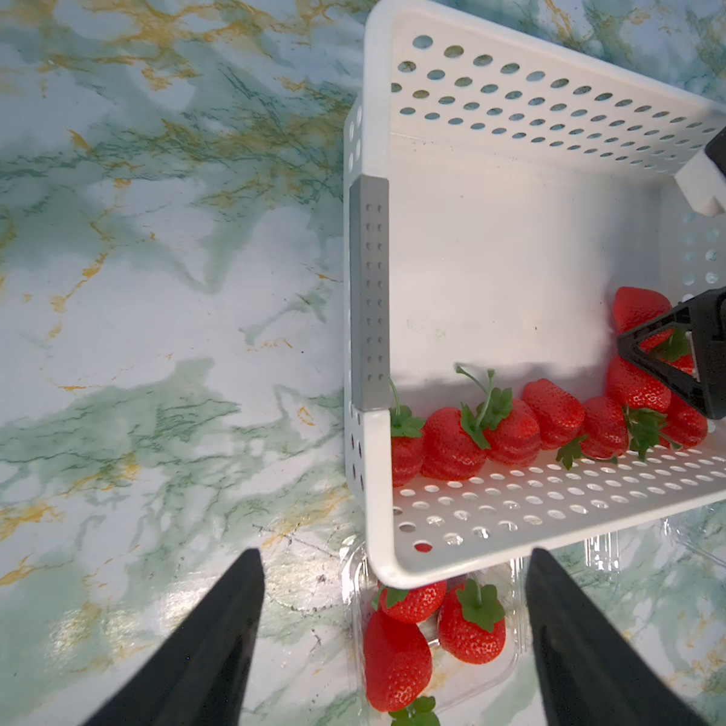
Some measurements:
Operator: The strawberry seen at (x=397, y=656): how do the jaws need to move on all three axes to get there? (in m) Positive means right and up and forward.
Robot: +0.007, -0.154, +0.063
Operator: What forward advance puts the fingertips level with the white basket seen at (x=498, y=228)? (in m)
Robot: 0.209
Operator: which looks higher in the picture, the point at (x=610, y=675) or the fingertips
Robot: the fingertips
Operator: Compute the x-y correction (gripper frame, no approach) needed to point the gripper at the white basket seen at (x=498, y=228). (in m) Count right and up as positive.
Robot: +0.075, +0.030
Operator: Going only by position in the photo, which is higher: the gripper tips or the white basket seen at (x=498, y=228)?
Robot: the white basket seen at (x=498, y=228)
